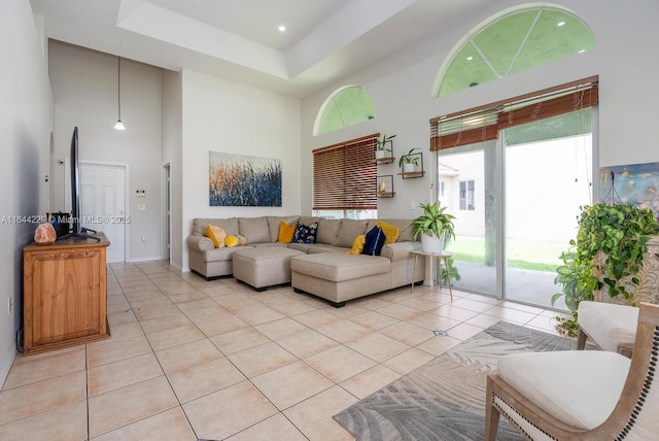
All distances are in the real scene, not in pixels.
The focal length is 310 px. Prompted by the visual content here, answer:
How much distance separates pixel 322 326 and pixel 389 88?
12.2 feet

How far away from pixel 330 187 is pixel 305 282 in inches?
103

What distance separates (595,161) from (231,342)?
12.1 feet

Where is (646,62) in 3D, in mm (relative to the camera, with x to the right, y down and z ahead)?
(2683, -1339, 2627)

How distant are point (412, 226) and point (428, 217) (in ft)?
1.10

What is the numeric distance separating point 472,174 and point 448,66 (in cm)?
148

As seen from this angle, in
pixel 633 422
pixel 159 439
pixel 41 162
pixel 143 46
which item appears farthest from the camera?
pixel 143 46

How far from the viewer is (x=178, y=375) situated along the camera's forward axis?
2014mm

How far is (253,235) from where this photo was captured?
559 centimetres

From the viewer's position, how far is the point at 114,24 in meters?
3.95

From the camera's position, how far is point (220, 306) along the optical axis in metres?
3.48

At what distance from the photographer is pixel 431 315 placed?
3146 millimetres

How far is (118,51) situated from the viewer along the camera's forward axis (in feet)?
15.2

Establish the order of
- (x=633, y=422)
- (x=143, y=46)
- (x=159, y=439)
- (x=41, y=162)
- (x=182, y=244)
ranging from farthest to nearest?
(x=182, y=244) > (x=143, y=46) > (x=41, y=162) > (x=159, y=439) > (x=633, y=422)

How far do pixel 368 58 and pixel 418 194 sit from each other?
2.27 meters

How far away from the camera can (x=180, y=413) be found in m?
1.63

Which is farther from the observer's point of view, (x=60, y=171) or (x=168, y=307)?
(x=60, y=171)

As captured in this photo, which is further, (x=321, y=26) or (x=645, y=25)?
(x=321, y=26)

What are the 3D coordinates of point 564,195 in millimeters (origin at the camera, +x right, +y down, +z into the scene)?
(2475, -265, 3262)

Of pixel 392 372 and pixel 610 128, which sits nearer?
pixel 392 372

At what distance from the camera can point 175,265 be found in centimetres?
575

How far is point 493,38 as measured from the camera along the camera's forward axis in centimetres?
369

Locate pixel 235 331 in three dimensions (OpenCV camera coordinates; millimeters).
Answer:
(-840, 987, 2764)
